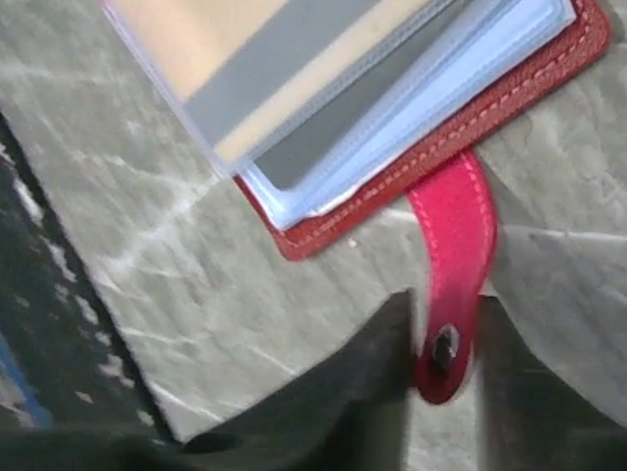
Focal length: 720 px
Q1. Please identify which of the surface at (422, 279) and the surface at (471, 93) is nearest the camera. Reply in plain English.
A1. Measured from the camera, the closer of the surface at (422, 279) and the surface at (471, 93) is the surface at (471, 93).

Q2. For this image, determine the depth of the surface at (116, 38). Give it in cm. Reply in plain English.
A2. Along the camera's viewing axis, the surface at (116, 38) is 20.7 cm out.

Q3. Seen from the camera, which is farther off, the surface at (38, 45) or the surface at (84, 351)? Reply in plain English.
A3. When the surface at (38, 45) and the surface at (84, 351) are compared by camera distance, the farther is the surface at (84, 351).

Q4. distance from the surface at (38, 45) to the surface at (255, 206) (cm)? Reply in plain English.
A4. distance from the surface at (38, 45) to the surface at (255, 206) is roughly 8.5 cm

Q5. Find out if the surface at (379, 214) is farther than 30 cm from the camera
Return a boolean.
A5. false

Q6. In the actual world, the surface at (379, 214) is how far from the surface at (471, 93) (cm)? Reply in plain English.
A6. Straight-line distance, the surface at (379, 214) to the surface at (471, 93): 4.6 cm.

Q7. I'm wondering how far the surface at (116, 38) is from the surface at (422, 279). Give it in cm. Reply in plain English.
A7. As the crow flies, the surface at (422, 279) to the surface at (116, 38) is 10.6 cm.

